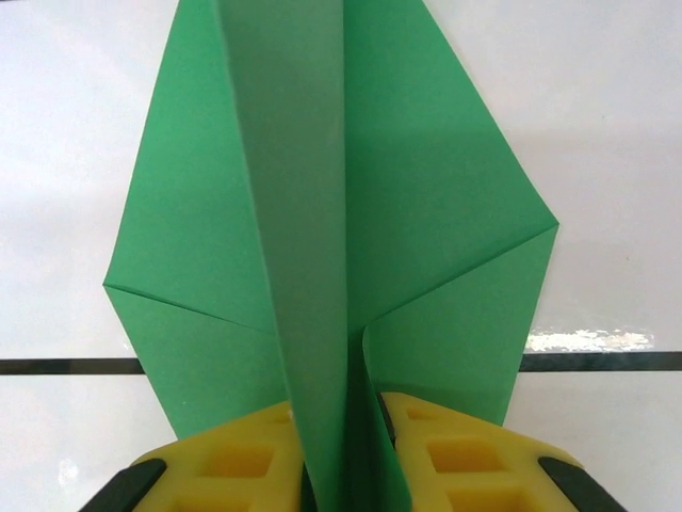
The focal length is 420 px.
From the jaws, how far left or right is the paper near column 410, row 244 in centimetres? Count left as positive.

-1.3

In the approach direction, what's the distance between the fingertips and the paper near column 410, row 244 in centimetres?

1.5

